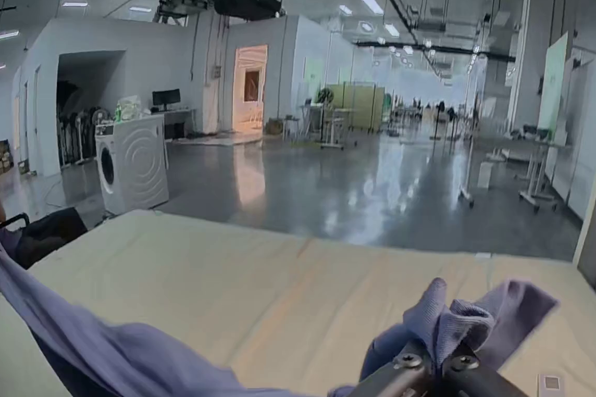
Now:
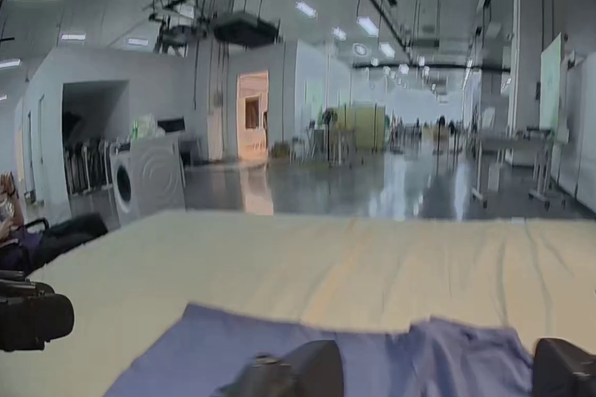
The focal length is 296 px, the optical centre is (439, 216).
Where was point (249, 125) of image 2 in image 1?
[247, 97]
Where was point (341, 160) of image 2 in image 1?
[334, 141]
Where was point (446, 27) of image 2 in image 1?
[455, 11]
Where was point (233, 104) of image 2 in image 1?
[230, 77]
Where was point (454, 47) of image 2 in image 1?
[461, 31]
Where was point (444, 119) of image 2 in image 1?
[444, 105]
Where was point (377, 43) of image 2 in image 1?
[383, 22]
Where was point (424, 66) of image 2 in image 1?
[430, 48]
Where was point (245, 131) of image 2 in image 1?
[242, 103]
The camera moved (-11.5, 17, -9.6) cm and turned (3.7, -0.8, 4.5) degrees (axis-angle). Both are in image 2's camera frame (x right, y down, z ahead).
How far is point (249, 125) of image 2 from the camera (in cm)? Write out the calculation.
In image 1: (247, 97)
Lens distortion: too large to triangulate
Estimated depth ≈ 641.4 cm
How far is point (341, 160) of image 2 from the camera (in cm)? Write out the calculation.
In image 1: (334, 141)
Lens distortion: too large to triangulate
Estimated depth ≈ 544.8 cm
